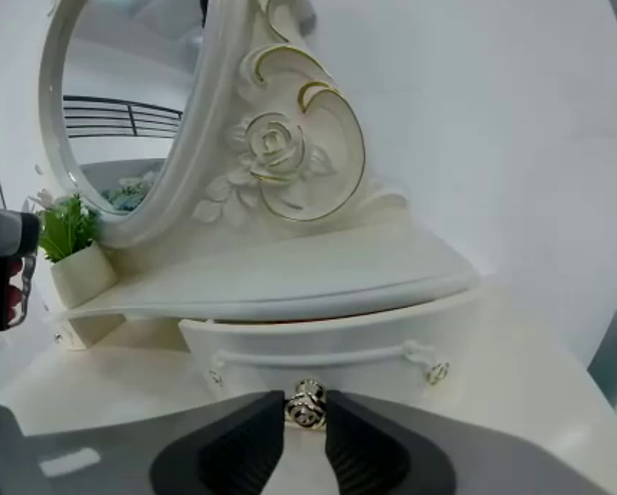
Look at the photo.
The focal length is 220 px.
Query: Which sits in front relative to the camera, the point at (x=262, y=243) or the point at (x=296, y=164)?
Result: the point at (x=296, y=164)
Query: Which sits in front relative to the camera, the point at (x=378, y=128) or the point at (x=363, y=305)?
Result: the point at (x=363, y=305)
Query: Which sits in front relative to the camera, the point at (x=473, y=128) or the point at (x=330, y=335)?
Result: the point at (x=330, y=335)
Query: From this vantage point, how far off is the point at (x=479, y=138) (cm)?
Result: 18.3 cm
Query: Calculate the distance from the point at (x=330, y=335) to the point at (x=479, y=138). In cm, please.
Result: 24.0 cm
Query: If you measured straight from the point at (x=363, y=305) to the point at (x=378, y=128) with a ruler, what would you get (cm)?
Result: 17.5 cm
